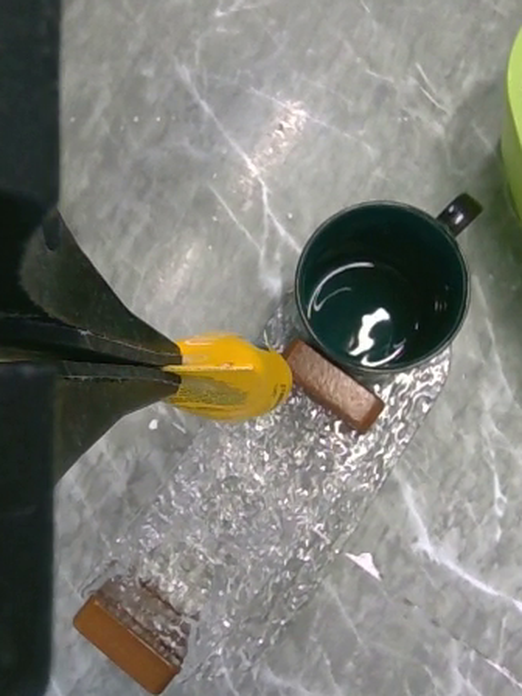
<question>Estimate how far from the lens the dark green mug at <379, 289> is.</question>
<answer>The depth is 392 mm.</answer>
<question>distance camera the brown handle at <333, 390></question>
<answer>313 mm from the camera.</answer>
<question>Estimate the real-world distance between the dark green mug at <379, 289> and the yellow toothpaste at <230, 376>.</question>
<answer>Roughly 266 mm.</answer>
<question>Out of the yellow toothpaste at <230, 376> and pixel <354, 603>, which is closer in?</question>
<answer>Pretty sure it's the yellow toothpaste at <230, 376>.</answer>
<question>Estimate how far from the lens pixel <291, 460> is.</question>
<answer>Around 390 mm.</answer>
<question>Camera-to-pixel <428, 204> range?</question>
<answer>The depth is 413 mm.</answer>
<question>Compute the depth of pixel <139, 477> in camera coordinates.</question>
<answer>I'd estimate 391 mm.</answer>
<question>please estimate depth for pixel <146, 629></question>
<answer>It's 308 mm away.</answer>
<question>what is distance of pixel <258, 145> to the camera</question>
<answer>Estimated at 422 mm.</answer>
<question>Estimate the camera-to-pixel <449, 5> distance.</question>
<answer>I'd estimate 432 mm.</answer>
